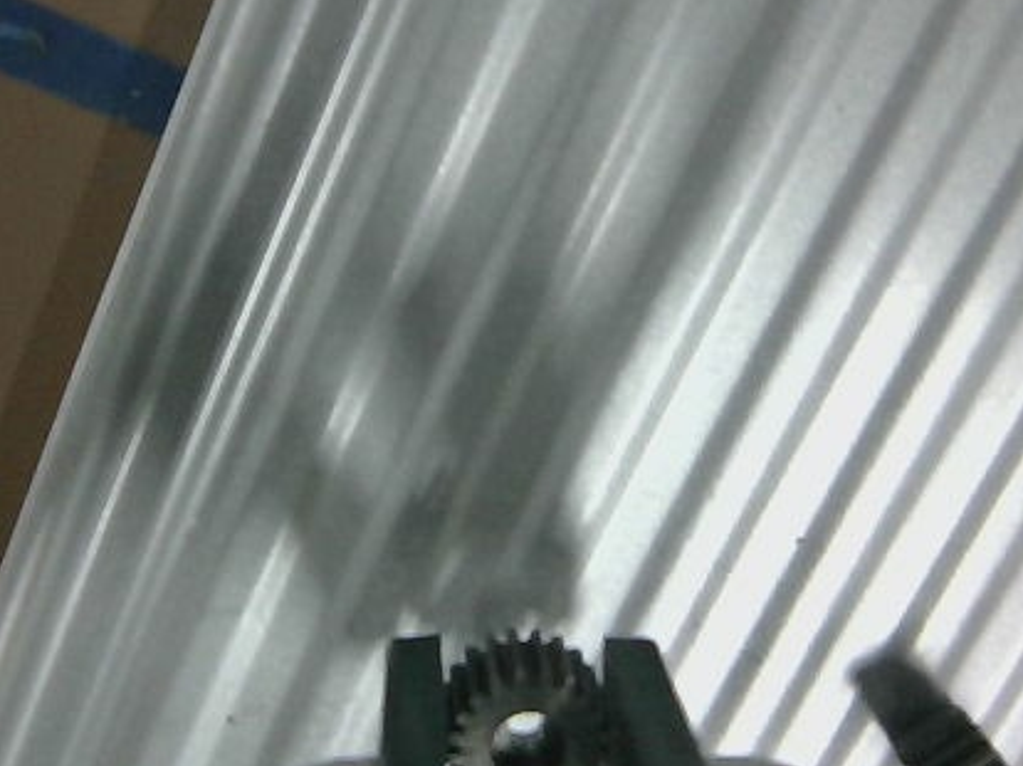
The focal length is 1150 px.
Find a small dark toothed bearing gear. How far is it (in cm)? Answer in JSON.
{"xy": [522, 693], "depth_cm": 13.8}
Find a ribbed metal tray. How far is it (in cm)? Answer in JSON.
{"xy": [675, 233], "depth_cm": 15.4}
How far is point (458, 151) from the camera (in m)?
0.150
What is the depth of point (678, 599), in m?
0.167
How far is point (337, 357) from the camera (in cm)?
15.6
